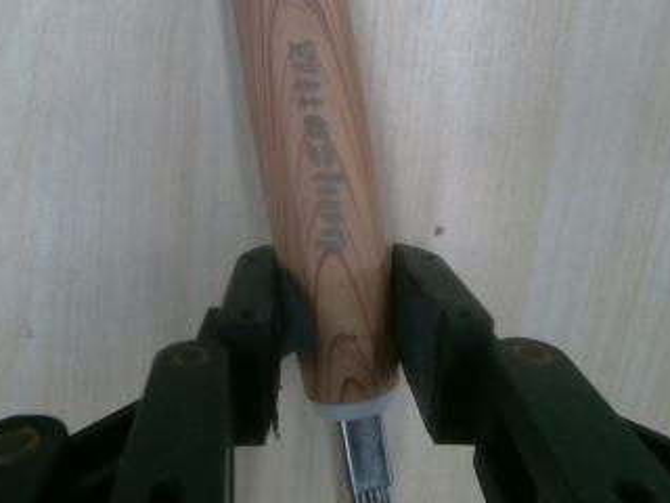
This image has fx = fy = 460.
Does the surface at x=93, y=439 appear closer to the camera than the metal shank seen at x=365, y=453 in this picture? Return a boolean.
True
